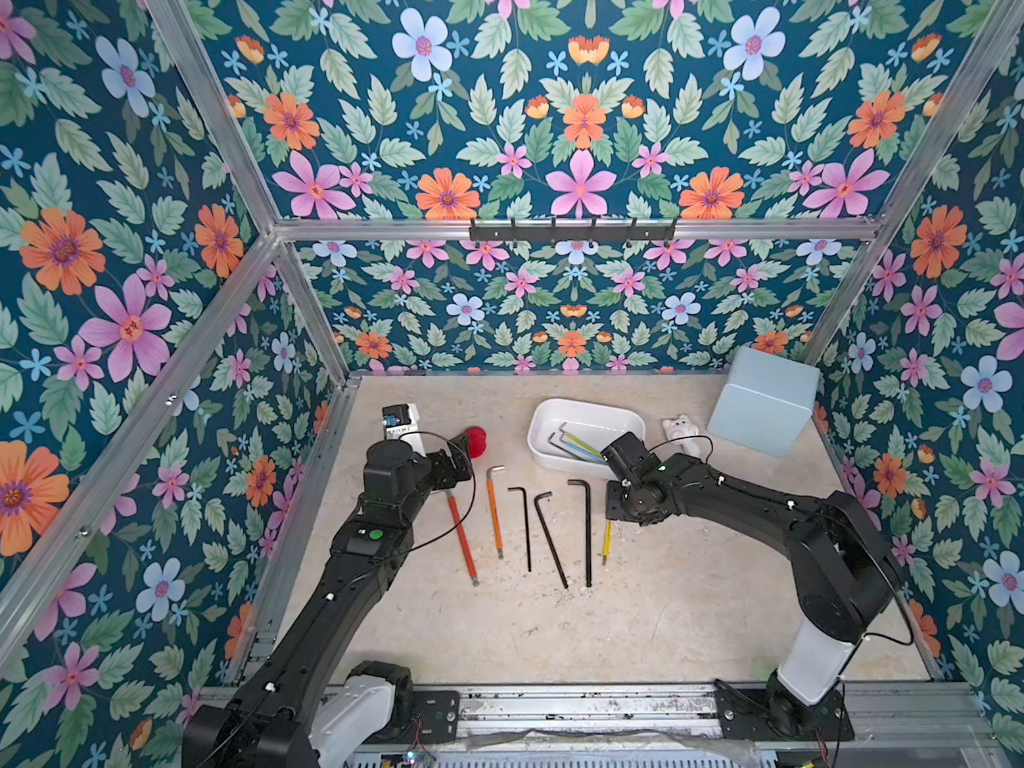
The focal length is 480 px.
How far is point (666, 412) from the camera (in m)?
1.150
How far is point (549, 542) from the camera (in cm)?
93.8
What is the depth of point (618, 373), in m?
1.256
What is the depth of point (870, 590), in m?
0.481
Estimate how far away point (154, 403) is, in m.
0.657
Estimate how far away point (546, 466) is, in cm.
103.4
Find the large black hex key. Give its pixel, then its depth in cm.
(589, 561), 91.2 cm
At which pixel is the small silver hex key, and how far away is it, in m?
(549, 439), 1.096 m
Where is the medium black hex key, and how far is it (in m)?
(549, 535), 0.952 m
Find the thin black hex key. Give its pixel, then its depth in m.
(509, 488), 1.017 m
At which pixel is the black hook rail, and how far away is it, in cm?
(633, 233), 93.8 cm
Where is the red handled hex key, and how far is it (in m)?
(475, 581), 0.892 m
